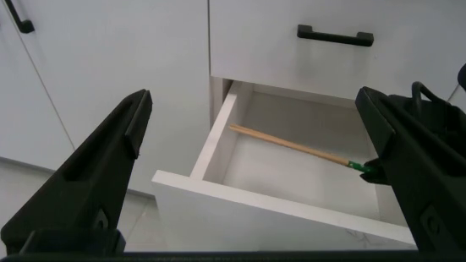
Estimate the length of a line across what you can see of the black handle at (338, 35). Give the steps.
Real size ≈ 9.9 cm
Edge pixels: (298, 31), (373, 40)
Apparent size = sqrt((373 - 298)^2 + (40 - 31)^2) = 76 px
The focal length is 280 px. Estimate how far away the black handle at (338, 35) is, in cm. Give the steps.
Depth = focal length * real size / apparent size = 280 * 9.9 / 76 = 36.5 cm
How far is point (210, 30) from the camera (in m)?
0.43
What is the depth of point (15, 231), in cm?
6.4
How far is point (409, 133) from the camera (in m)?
0.10
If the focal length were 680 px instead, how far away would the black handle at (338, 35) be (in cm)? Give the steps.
Depth = focal length * real size / apparent size = 680 * 9.9 / 76 = 88.6 cm
